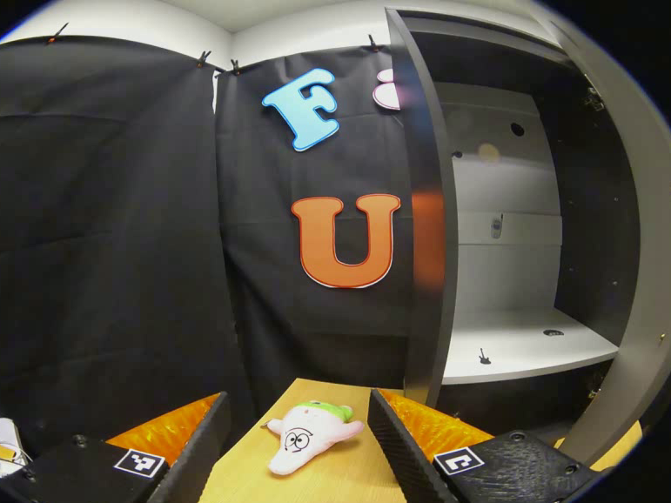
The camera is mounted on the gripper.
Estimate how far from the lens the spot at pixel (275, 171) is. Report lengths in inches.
Approx. 33.6 inches.
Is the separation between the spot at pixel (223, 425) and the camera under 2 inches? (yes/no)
No.
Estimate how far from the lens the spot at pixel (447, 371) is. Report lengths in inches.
Approx. 11.8 inches.
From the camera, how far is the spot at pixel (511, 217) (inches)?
Approx. 19.7 inches.
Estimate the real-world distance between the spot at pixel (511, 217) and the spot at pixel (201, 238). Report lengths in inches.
Approx. 33.0 inches.
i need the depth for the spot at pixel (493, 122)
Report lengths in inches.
Approx. 19.3 inches.
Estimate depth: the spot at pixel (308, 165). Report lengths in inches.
Approx. 32.7 inches.
